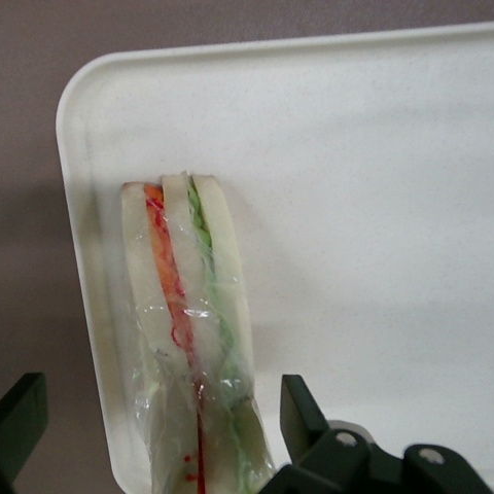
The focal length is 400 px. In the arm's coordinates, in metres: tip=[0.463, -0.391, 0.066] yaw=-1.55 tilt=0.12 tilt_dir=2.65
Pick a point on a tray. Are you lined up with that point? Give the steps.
Tray: pixel (378, 206)
Where the gripper would land: (166, 380)
Offset right in the image ≈ 0.102 m
Offset up in the image ≈ 0.062 m
Image right, in the arm's axes = (cos(yaw), sin(yaw)) = (cos(-1.55), sin(-1.55)) = (0.021, -1.000)
Image up, in the arm's axes = (-sin(yaw), cos(yaw)) = (1.000, 0.021)
Move = offset right × image right + offset up × image up = 0.102 × (0.021, -1.000) + 0.062 × (1.000, 0.021) = (0.064, -0.101) m
Goal = tip + move = (0.463, -0.391) + (0.064, -0.101) = (0.527, -0.492) m
Length of the move = √(0.064² + (-0.101)²) = 0.120 m
Lined up (within 0.02 m)? 0.120 ≥ 0.02, so no
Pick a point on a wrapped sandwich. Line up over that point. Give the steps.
Wrapped sandwich: pixel (191, 340)
Where the gripper would land: (166, 380)
Offset right in the image ≈ 0.011 m
Offset up in the image ≈ 0.018 m
Image right, in the arm's axes = (cos(yaw), sin(yaw)) = (cos(-1.55), sin(-1.55)) = (0.021, -1.000)
Image up, in the arm's axes = (-sin(yaw), cos(yaw)) = (1.000, 0.021)
Move = offset right × image right + offset up × image up = 0.011 × (0.021, -1.000) + 0.018 × (1.000, 0.021) = (0.018, -0.011) m
Goal = tip + move = (0.463, -0.391) + (0.018, -0.011) = (0.481, -0.402) m
Length of the move = √(0.018² + (-0.011)²) = 0.021 m
Lined up before moving (within 0.02 m)? 0.021 ≥ 0.02, so no
